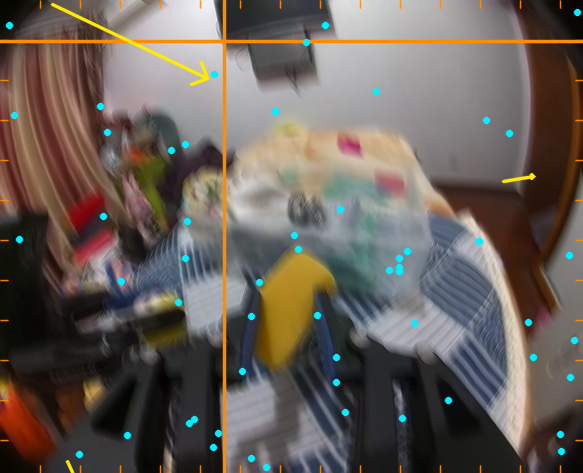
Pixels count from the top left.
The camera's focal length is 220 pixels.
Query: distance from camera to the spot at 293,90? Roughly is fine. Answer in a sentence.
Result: It's 126 centimeters away.
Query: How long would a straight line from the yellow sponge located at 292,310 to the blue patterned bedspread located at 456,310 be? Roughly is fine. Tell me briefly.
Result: Approximately 17 centimeters.
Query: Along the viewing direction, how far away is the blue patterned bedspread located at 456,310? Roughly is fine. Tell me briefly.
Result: About 16 centimeters from the camera.
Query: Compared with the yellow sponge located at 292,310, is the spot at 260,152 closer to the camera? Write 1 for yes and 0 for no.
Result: 0
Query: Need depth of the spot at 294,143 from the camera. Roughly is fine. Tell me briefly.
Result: Looks like 77 centimeters.
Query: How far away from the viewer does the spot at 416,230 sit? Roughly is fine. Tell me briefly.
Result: Somewhere near 17 centimeters.
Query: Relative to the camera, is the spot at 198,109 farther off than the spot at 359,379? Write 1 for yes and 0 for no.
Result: 1
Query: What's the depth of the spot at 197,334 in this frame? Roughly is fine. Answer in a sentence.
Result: It's 19 centimeters away.
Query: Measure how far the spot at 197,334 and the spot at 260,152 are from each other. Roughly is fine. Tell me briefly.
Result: Looks like 75 centimeters.
